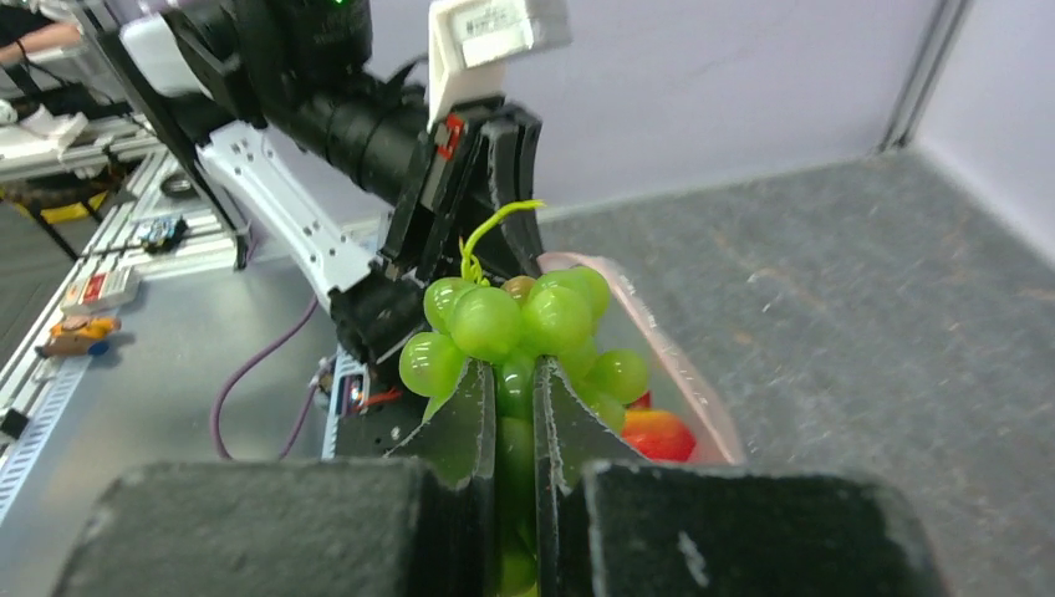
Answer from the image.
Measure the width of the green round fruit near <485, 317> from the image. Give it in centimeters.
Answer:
About 1.7 centimeters.
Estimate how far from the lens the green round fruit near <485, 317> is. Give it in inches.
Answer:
About 5.0 inches.
